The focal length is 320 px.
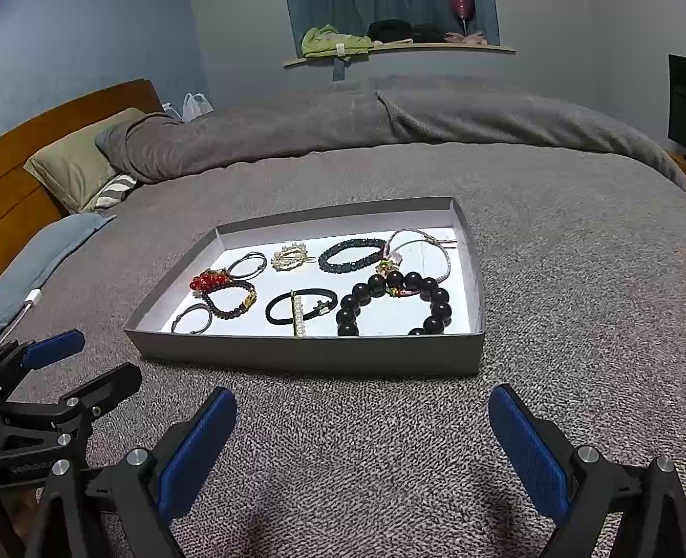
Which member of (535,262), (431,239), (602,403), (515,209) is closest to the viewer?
(602,403)

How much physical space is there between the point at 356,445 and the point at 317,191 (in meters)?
0.41

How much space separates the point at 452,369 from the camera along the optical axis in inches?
6.79

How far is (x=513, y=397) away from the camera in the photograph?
8.7cm

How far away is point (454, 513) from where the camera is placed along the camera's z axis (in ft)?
0.35

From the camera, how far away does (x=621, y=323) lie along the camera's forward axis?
0.541 feet

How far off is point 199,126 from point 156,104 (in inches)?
32.44

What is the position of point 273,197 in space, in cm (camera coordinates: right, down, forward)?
(-12.0, -14.0, 52.0)

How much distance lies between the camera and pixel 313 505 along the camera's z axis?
4.90 inches

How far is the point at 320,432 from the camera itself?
6.34 inches

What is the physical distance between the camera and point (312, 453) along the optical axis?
0.15m

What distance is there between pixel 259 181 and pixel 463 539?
657mm

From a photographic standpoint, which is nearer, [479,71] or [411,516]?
[411,516]

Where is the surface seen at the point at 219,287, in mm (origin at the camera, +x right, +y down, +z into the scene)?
(-131, 7, 317)

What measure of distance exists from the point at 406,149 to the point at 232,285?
0.47 meters

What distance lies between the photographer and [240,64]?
6.255 feet

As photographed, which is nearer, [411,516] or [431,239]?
[411,516]

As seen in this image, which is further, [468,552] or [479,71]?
[479,71]

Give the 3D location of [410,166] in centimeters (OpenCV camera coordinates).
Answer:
(11.4, -19.6, 51.5)

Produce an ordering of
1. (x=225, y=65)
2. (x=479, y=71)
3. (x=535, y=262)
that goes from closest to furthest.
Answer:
(x=535, y=262)
(x=479, y=71)
(x=225, y=65)

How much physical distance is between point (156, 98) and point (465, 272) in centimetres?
201.7

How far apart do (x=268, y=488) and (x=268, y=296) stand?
0.18m

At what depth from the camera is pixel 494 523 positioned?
0.10 m
